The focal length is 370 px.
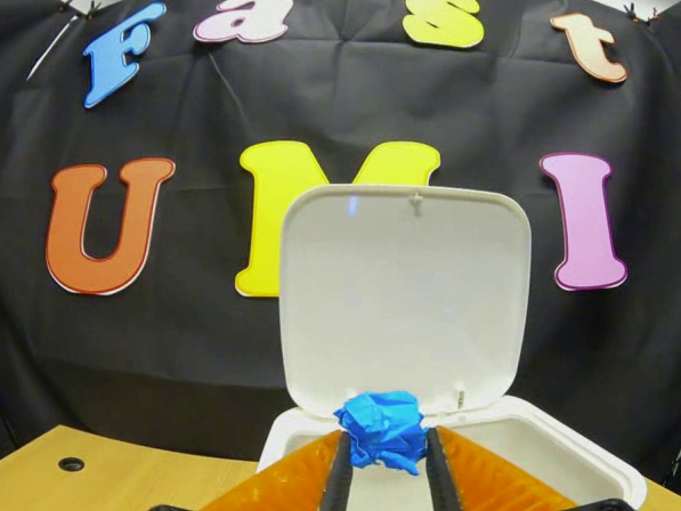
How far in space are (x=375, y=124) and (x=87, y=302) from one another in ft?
2.007

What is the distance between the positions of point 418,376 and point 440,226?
12.3cm

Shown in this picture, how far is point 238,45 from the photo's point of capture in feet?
1.980

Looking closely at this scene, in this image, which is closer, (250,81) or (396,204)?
(396,204)

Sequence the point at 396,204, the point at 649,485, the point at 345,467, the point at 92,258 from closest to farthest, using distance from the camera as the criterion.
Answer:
the point at 345,467 → the point at 396,204 → the point at 649,485 → the point at 92,258

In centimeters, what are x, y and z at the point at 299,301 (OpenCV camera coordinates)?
(-2.8, 3.4, 23.9)

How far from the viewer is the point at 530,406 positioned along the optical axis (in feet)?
0.721

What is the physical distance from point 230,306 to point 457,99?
1.875 ft

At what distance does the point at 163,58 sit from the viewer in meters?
0.595

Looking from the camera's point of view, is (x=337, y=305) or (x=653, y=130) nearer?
(x=337, y=305)

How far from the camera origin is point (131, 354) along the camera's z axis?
516mm

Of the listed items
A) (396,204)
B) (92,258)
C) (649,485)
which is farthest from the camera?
(92,258)

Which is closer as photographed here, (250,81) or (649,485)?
(649,485)

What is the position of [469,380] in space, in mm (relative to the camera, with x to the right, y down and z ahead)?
(95, 106, 245)

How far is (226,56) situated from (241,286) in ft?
1.674

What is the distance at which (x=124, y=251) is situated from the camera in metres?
0.549

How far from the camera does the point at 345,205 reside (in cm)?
23.1

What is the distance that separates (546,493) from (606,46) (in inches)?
41.59

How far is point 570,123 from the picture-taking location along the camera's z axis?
0.579 metres

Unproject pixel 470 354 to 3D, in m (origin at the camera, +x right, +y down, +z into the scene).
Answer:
(0.094, 0.082, 0.244)

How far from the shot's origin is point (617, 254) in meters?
0.546

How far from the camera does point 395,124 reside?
1.943 ft

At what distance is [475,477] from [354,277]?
0.541ft
